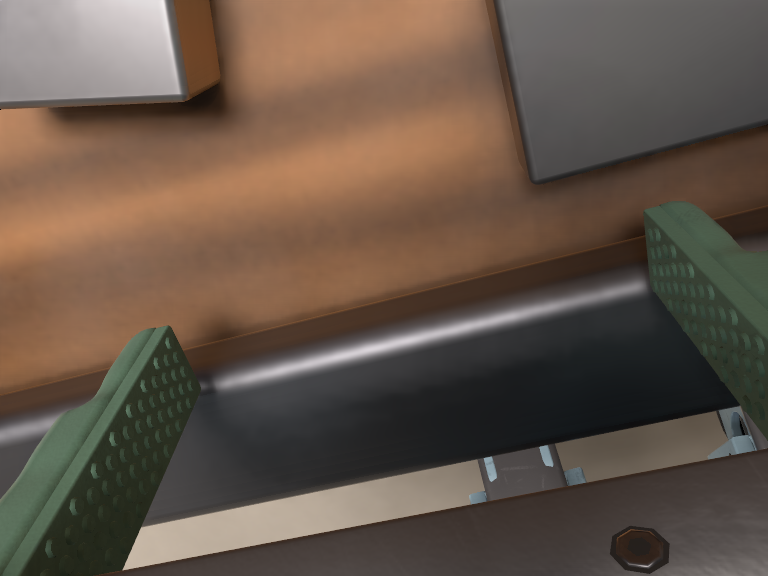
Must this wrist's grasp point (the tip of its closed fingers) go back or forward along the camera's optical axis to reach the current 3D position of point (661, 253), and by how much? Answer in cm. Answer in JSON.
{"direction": "back", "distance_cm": 2.1}

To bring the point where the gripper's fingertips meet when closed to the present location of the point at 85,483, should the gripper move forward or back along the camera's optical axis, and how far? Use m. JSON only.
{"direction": "back", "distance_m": 0.041}

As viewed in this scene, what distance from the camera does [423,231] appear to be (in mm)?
178

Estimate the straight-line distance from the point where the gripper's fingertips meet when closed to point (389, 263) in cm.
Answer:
3.2

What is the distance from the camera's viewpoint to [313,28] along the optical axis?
15.7 centimetres

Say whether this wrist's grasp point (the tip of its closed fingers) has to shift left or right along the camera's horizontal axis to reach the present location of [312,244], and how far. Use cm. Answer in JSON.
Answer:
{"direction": "left", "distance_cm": 2.5}

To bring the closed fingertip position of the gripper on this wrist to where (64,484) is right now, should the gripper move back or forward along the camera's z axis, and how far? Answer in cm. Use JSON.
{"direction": "back", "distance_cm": 4.3}

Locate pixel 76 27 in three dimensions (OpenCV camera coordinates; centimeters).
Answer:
(-6.3, -5.3, 13.2)

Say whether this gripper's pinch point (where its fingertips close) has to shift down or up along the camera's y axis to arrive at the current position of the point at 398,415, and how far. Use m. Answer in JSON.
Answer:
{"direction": "down", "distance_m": 0.030}

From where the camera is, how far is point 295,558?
0.065 meters

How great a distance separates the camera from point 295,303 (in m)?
0.189

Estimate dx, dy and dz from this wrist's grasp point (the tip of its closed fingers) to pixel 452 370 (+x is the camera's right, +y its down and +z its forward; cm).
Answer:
(1.3, 1.7, 1.5)

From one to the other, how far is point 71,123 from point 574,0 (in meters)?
0.127

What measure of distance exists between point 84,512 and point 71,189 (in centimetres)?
9.9

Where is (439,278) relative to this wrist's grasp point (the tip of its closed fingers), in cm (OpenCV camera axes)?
(1.1, -0.7, 3.2)

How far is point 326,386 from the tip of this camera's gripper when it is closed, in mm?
35

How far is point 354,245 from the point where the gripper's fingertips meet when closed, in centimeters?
3.5

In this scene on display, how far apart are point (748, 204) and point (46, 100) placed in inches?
6.80

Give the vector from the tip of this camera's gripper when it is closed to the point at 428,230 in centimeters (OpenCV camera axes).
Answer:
(0.7, -2.0, 2.5)

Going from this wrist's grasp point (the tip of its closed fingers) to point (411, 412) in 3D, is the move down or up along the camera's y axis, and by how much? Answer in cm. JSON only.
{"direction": "down", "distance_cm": 2.9}
